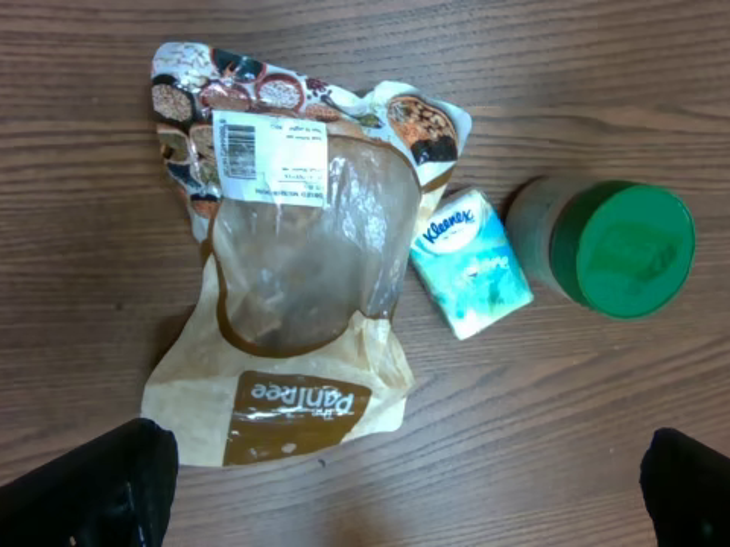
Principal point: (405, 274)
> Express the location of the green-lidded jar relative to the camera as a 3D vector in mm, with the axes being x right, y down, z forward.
(93, -16, 230)
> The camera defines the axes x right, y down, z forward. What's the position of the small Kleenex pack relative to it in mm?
(31, -12, 274)
